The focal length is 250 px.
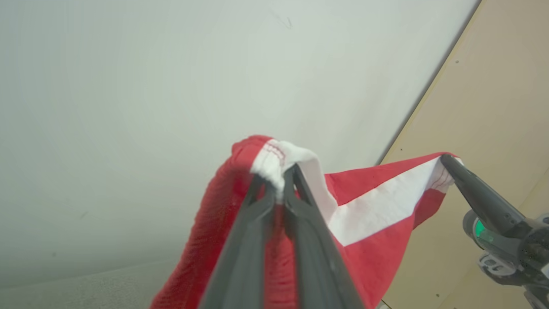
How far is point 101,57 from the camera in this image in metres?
0.340

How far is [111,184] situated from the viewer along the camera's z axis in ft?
1.494

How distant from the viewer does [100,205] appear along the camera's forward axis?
1.502ft

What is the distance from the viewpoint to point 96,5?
0.297m

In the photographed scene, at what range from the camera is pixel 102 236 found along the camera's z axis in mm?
489

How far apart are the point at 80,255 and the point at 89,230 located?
63 millimetres

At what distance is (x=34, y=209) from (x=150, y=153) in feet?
0.682

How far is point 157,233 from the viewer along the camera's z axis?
0.573 meters

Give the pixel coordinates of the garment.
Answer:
(375, 212)

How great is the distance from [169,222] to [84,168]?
9.03 inches

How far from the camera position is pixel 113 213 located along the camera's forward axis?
482mm

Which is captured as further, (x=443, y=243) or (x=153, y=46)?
(x=443, y=243)

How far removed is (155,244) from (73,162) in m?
0.286

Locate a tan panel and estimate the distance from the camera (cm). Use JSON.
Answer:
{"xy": [527, 95], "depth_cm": 70.7}

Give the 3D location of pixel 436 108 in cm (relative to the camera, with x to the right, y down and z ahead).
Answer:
(55.8, -15.9, 84.3)

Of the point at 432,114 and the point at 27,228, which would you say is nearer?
the point at 27,228

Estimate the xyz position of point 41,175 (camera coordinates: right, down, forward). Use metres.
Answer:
(-0.376, 0.034, 0.373)

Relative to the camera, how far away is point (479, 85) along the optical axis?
76.7 centimetres

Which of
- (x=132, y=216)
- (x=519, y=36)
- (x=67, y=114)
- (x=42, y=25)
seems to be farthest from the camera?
(x=519, y=36)
